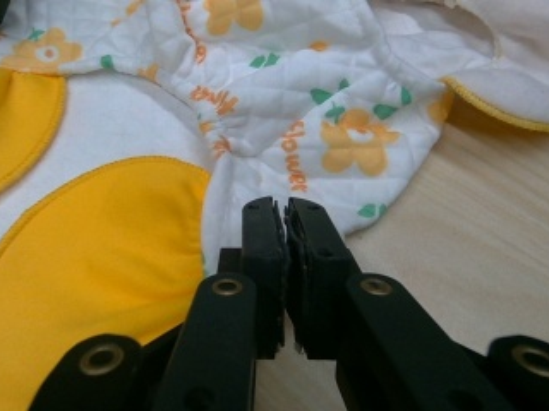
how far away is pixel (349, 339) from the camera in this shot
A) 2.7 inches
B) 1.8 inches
A) 2.7 inches

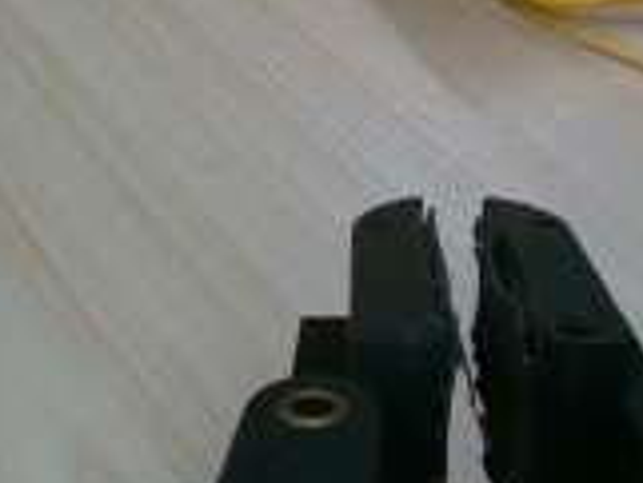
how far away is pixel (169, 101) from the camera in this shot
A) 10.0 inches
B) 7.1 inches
B) 7.1 inches

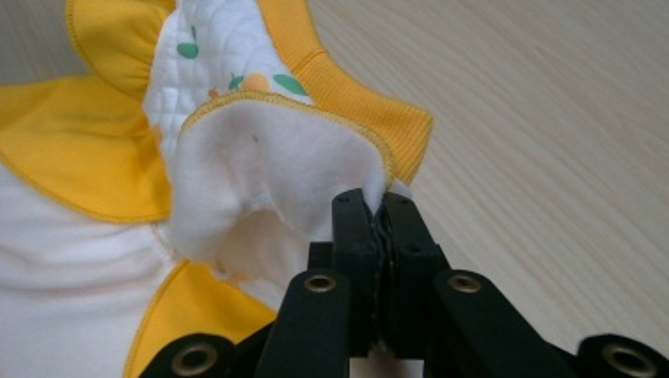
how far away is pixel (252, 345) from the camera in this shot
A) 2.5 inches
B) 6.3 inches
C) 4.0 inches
A) 2.5 inches

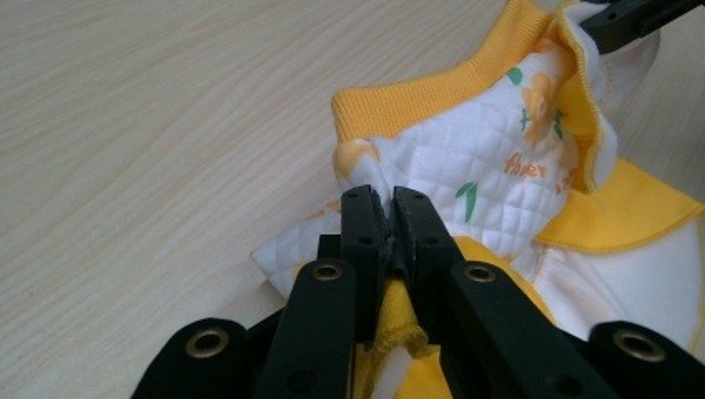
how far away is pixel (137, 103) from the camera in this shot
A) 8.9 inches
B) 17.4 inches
A) 8.9 inches

